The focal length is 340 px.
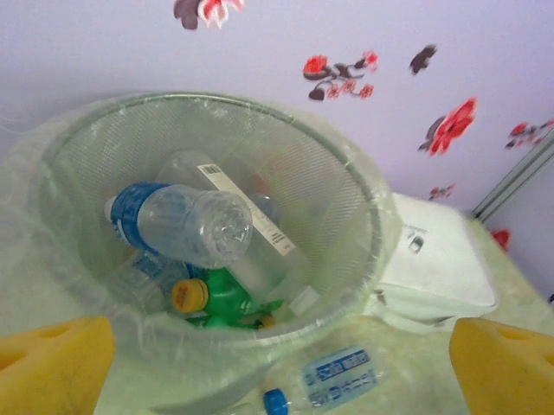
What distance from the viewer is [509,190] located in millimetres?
785

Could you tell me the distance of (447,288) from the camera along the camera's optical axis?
20.09 inches

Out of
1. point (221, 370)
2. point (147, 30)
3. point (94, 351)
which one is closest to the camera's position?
point (94, 351)

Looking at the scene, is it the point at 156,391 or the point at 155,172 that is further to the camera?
the point at 155,172

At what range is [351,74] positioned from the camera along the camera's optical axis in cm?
46.7

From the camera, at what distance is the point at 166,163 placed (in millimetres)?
364

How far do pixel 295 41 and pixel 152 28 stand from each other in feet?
0.54

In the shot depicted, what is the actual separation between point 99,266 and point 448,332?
1.772 ft

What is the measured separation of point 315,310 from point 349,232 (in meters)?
0.10

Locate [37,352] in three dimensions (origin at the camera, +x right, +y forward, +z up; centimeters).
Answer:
(-4.9, 6.9, -3.0)

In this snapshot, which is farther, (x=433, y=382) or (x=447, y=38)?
(x=433, y=382)

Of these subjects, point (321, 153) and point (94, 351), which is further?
point (321, 153)

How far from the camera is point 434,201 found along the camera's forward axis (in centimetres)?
77.2

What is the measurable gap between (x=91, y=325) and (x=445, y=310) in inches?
21.03

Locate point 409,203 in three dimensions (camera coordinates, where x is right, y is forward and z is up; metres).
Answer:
(0.245, 0.630, 0.007)

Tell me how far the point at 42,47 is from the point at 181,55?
13.6cm

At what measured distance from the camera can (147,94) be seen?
1.048 ft

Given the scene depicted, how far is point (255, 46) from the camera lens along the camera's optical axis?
15.79 inches

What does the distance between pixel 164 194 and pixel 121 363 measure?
5.44 inches

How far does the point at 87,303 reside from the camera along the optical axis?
0.563ft

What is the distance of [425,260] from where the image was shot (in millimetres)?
541

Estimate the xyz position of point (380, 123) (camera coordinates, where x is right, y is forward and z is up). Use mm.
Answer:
(167, 549, 136)

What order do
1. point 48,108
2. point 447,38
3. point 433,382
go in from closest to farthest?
point 48,108 < point 447,38 < point 433,382
